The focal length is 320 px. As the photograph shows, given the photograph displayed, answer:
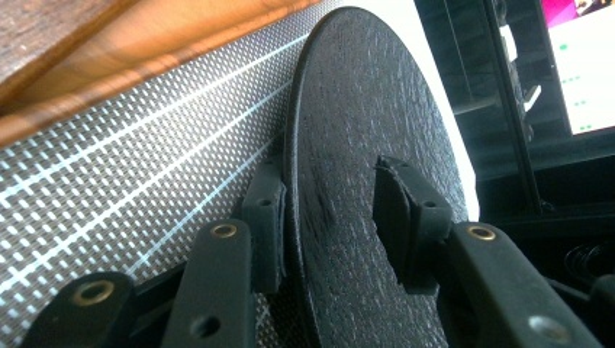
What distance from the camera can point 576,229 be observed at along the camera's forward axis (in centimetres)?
107.1

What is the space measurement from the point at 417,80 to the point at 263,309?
177mm

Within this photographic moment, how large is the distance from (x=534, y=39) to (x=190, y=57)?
5.535 ft

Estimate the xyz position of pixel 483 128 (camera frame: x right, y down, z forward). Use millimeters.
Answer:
(873, -224, 1546)

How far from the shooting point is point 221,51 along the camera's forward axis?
101 millimetres

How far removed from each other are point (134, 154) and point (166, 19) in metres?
0.038

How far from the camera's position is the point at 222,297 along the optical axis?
0.050 m

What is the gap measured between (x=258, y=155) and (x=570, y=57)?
1.638 metres

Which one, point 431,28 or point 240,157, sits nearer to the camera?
point 240,157

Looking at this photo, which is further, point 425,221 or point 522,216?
point 522,216

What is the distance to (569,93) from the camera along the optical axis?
1.291m

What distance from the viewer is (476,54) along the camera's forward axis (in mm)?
1483

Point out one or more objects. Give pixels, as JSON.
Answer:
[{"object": "plate", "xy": [363, 93]}]

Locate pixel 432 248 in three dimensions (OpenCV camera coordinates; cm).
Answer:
(3.0, 1.8, 7.3)

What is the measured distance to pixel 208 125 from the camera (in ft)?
0.301

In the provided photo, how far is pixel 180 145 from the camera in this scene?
8.3 centimetres

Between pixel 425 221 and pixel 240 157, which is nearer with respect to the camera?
pixel 425 221

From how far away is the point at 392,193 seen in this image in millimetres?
85
